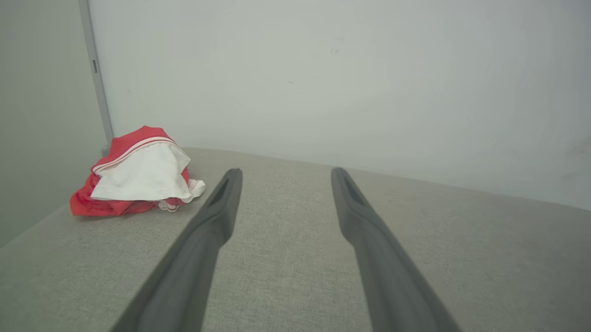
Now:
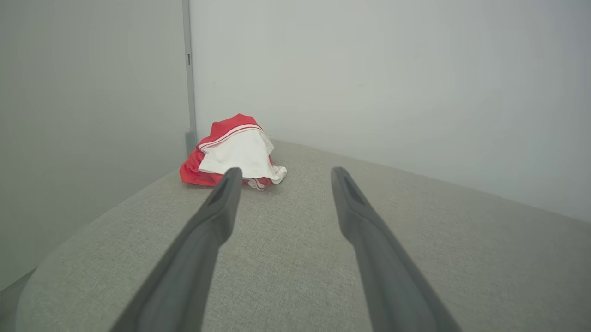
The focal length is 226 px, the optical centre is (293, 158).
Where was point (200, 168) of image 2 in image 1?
[93, 195]
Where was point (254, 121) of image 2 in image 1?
[162, 133]
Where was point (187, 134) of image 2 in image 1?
[104, 152]
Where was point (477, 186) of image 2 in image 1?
[405, 173]
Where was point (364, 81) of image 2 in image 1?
[290, 81]
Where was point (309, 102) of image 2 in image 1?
[237, 106]
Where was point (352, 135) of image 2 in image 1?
[286, 136]
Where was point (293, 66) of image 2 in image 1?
[215, 68]
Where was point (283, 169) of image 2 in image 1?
[201, 184]
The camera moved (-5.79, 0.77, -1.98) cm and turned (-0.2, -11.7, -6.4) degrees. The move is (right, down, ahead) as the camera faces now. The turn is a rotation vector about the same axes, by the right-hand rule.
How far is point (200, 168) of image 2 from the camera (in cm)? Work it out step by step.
In image 1: (93, 195)
Lens distortion: too large to triangulate
Estimated depth ~ 35.2 cm
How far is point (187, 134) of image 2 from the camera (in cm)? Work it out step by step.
In image 1: (104, 152)
Lens distortion: too large to triangulate
Estimated depth ~ 87.5 cm
